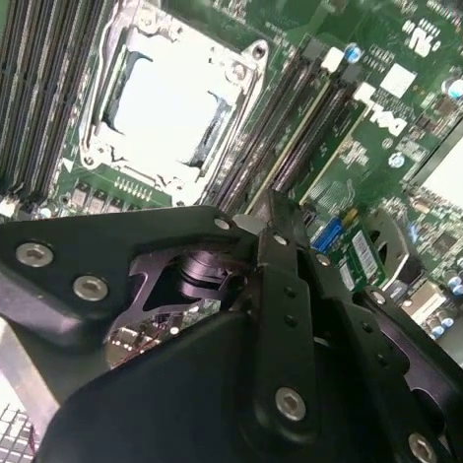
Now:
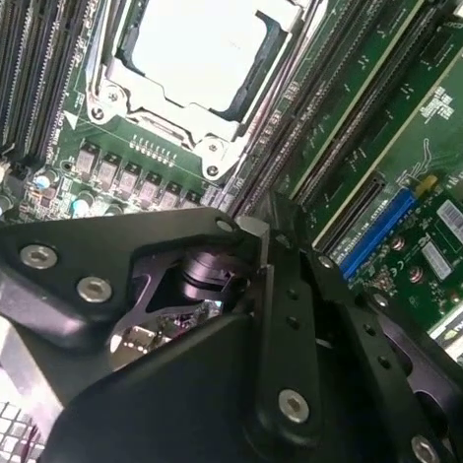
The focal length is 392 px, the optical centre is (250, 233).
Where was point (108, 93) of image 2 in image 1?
[97, 146]
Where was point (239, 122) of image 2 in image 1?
[200, 168]
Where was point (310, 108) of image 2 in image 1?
[256, 157]
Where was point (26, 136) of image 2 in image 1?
[32, 177]
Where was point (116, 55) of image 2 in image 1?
[102, 119]
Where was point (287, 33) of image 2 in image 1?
[231, 105]
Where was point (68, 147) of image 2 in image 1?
[65, 185]
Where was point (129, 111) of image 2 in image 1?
[113, 160]
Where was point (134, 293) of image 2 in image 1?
on the gripper
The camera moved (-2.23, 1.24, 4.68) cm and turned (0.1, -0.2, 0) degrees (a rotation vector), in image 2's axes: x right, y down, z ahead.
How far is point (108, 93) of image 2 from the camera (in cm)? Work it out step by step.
Match in image 1: (97, 146)
Lens distortion: small
With the camera's turn undone = (97, 146) rotated by (-0.1, 0.2, 0) degrees = (99, 147)
Parallax in y = 147 - 93 = 54 px
Pixels from centre = 147 - 233 = -86 px
Depth = (focal length * move down - pixels from centre * move ahead) / parallax = (392 * 1.24 - (-86) * 4.68) / 54 = (486.08 - (-402.48)) / 54 = 888.56 / 54 = 16.5 cm
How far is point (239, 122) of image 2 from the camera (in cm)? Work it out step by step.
Match in image 1: (200, 168)
Lens distortion: small
With the camera's turn undone = (200, 168) rotated by (-0.1, 0.2, 0) degrees = (201, 169)
Parallax in y = 169 - 122 = 47 px
Pixels from centre = 169 - 233 = -64 px
Depth = (focal length * move down - pixels from centre * move ahead) / parallax = (392 * 1.24 - (-64) * 4.68) / 47 = (486.08 - (-299.52)) / 47 = 785.6 / 47 = 16.7 cm
